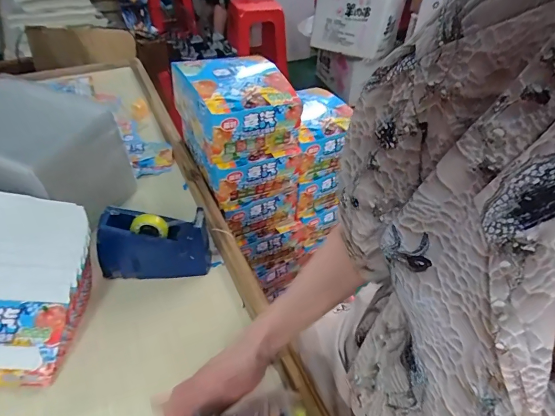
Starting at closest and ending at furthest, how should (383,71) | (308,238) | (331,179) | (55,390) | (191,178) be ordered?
(383,71) → (55,390) → (191,178) → (331,179) → (308,238)

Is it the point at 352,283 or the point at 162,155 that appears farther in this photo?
the point at 162,155

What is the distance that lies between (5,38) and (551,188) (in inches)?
106.47

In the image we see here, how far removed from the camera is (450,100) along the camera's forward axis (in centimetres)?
20.7

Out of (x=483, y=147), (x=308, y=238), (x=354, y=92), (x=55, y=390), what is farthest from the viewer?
(x=354, y=92)

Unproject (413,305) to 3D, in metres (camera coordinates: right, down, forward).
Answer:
(0.092, 0.066, 0.246)

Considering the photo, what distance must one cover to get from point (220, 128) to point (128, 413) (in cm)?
36.7

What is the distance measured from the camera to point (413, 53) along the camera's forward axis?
0.744 feet

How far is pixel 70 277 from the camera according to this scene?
430mm

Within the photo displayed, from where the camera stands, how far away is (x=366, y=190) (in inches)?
10.35

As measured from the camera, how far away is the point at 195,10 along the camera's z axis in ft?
7.592

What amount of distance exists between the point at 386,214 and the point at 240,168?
0.356 m

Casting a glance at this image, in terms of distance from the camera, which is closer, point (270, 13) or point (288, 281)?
point (288, 281)

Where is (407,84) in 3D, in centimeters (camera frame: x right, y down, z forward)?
(8.3, -7.9, 23.3)

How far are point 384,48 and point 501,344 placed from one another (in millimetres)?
2018

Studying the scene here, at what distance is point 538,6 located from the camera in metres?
0.170

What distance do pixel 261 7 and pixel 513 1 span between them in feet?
6.857

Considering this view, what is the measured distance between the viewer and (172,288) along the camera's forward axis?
490mm

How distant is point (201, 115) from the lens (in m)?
0.549

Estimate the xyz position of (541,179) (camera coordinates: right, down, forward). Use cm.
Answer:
(11.1, -1.2, 15.3)

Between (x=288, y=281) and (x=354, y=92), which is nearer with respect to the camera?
(x=288, y=281)

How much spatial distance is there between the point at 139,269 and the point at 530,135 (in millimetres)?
434

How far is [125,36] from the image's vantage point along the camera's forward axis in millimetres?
1104
